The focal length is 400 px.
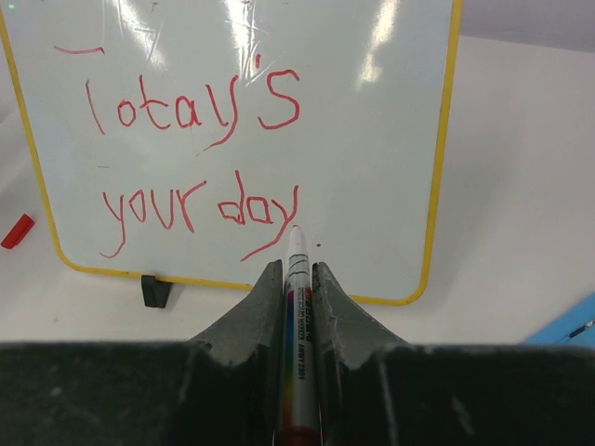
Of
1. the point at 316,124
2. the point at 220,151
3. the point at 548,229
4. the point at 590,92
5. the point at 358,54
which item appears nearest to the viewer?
the point at 358,54

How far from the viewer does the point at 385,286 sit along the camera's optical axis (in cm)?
33.7

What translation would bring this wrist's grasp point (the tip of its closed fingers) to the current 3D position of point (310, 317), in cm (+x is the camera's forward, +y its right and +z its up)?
(-3.6, 0.3, -0.9)

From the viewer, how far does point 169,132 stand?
12.80 inches

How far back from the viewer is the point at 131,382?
3.2 centimetres

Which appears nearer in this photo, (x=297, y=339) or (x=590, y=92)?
(x=297, y=339)

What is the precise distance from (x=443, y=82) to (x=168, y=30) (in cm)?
20.2

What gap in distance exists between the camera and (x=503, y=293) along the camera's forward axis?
36.2 cm

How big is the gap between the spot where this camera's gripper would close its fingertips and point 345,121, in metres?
0.18

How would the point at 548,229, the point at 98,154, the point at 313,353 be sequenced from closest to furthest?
1. the point at 313,353
2. the point at 98,154
3. the point at 548,229

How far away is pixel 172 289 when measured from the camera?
0.40 m

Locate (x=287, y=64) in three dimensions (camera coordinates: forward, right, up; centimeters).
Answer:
(28.8, -0.7, 11.4)

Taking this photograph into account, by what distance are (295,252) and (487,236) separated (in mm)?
305

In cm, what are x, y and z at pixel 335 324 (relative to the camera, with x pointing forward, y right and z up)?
(8.6, 0.8, -2.2)

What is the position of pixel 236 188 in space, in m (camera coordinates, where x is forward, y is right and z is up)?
(0.331, -0.050, 0.029)

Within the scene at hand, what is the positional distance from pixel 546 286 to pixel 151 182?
36.5cm

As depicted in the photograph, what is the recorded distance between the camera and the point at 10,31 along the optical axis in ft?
1.05

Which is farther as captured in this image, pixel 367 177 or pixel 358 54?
pixel 367 177

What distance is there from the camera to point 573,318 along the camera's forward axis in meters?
0.34

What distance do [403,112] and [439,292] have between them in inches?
6.89

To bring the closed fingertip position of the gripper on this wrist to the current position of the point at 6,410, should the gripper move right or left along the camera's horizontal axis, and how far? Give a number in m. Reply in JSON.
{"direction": "left", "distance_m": 0.023}

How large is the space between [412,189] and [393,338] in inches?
9.47

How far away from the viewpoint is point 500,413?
3.0 centimetres

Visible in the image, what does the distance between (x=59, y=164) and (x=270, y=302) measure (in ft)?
1.09

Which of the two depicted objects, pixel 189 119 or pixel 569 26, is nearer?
pixel 189 119

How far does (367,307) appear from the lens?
0.37 m

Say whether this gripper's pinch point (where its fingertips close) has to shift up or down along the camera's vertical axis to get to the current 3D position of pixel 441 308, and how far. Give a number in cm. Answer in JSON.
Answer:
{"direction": "down", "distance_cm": 6.0}
